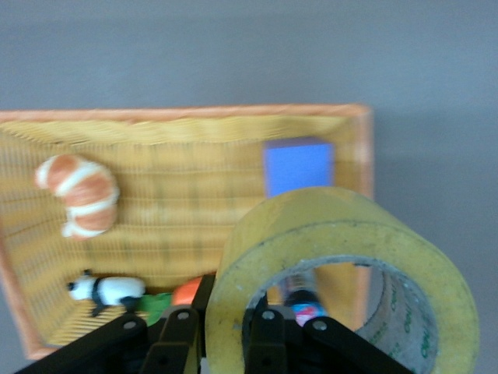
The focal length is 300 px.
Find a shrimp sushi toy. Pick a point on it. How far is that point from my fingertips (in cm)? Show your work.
Where the fingertips would meet: at (232, 304), depth ≈ 16.4 cm
Shrimp sushi toy: at (78, 195), depth ≈ 31.2 cm
Ahead = object depth − fingertip depth = 31.2 − 16.4 = 14.8 cm
Right of the fingertips ≈ -17.0 cm
Down from the fingertips ≈ -5.7 cm
Total distance = √(ahead² + right² + down²) = √(14.8² + (-17.0)² + (-5.7)²) = 23.2 cm
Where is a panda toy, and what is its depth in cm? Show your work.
Pixel: (110, 290)
Edge pixels: (69, 291), (137, 299)
Apparent size = √((137 − 69)² + (299 − 291)²) = 68 px
Real size ≈ 8.6 cm
Distance = focal length × real size ÷ apparent size = 300 × 8.6 ÷ 68 = 37.9 cm
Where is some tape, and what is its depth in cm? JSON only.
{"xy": [327, 226], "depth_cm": 10.9}
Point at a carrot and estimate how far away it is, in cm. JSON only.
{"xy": [186, 291], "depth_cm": 36.7}
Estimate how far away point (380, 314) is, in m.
0.175
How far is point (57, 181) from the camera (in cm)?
31.4
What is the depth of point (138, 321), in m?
0.113
